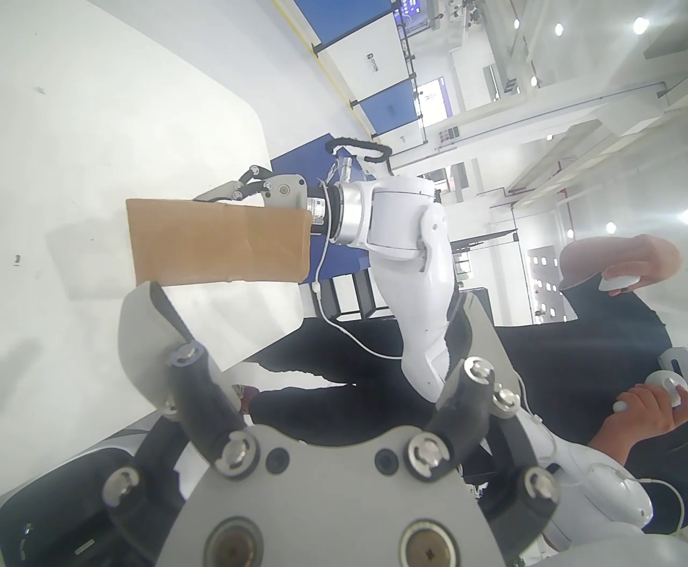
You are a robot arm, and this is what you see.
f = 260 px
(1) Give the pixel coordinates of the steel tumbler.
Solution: I can't tell, because I don't see any steel tumbler.
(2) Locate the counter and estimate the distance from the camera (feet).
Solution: column 106, row 106, 1 foot
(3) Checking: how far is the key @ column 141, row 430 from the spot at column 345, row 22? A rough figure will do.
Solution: The camera can't see the key from here.
